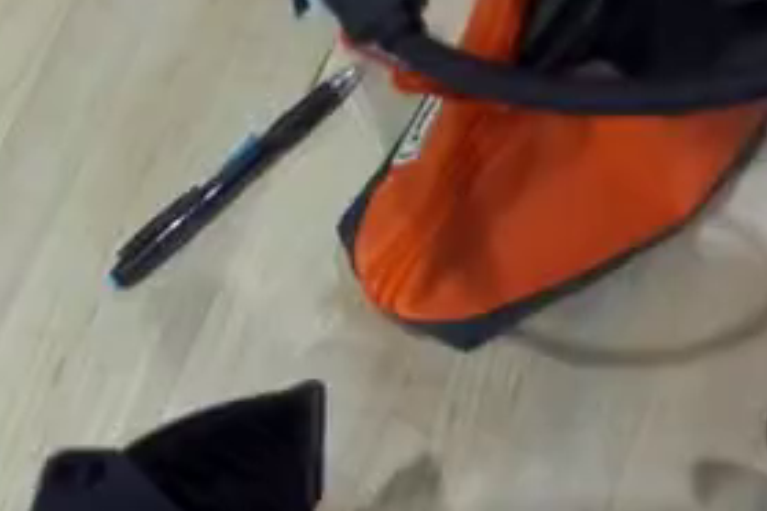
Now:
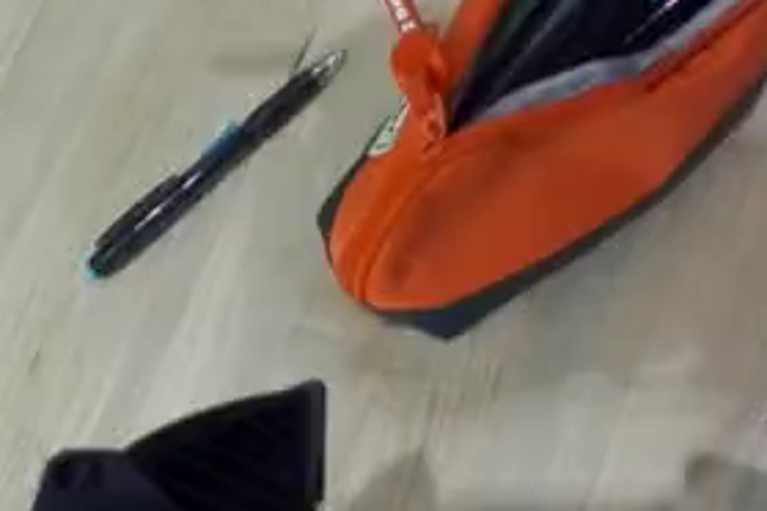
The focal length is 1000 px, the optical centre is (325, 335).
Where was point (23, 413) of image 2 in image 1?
[46, 422]
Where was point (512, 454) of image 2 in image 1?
[532, 464]
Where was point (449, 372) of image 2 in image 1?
[469, 382]
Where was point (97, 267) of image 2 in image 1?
[120, 277]
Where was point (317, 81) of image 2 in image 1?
[337, 93]
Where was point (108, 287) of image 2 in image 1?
[130, 297]
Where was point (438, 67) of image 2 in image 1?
moved
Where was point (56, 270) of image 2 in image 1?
[79, 280]
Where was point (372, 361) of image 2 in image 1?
[393, 371]
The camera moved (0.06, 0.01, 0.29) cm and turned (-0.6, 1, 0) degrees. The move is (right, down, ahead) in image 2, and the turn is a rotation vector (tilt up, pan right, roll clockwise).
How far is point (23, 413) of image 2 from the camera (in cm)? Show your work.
Same point in image 1: (46, 422)
Lens distortion: small
With the camera's turn undone = (46, 422) rotated by (0.6, -1, 0) degrees = (27, 412)
Parallax in x = 27 − 23 = 4 px, too small to triangulate
Estimated depth ≈ 43.2 cm
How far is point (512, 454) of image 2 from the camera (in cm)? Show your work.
Same point in image 1: (532, 464)
Lens distortion: small
With the camera's turn undone = (532, 464) rotated by (0.6, -1, 0) degrees = (514, 453)
Parallax in x = 514 − 512 = 2 px, too small to triangulate
Estimated depth ≈ 38.2 cm
